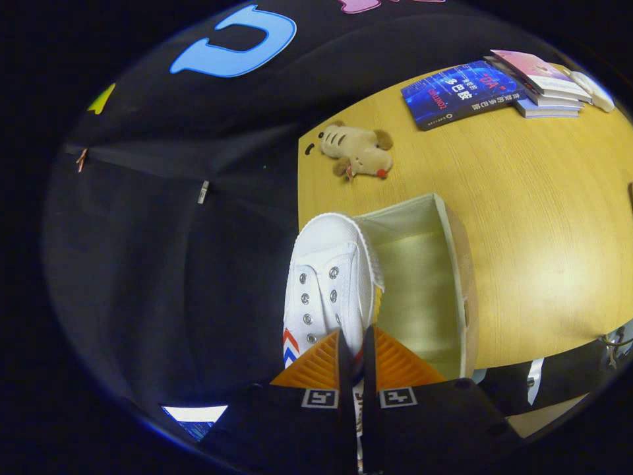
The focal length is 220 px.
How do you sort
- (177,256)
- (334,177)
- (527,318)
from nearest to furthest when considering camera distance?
(527,318) < (334,177) < (177,256)

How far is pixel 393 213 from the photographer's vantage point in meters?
0.233

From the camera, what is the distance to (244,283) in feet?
2.752

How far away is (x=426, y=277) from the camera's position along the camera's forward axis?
1.096 ft

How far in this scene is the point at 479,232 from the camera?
283 mm

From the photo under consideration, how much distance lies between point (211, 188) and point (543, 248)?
1.112m

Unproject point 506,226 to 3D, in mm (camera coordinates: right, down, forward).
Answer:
(297, -25, 247)

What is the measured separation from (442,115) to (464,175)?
0.157 m

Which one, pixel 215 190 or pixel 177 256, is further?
pixel 215 190

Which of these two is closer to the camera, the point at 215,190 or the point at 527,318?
the point at 527,318

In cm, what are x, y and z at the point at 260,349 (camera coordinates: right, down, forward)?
(-25.7, 51.8, 76.2)

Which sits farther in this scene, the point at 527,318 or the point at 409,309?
the point at 409,309

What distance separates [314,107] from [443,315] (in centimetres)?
80.2

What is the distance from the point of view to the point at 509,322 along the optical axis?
213 mm

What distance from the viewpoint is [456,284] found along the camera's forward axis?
16.1 centimetres

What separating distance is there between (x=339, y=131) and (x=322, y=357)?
53.8cm

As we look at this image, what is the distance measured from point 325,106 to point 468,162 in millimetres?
562

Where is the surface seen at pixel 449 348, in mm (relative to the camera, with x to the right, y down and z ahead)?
(218, 222, 273)

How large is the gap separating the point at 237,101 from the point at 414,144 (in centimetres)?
60.7

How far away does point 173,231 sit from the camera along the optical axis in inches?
29.42

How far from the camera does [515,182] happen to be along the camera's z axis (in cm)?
23.5

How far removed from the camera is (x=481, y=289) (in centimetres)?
26.6

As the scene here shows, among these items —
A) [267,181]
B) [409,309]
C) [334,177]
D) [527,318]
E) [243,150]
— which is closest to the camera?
[527,318]
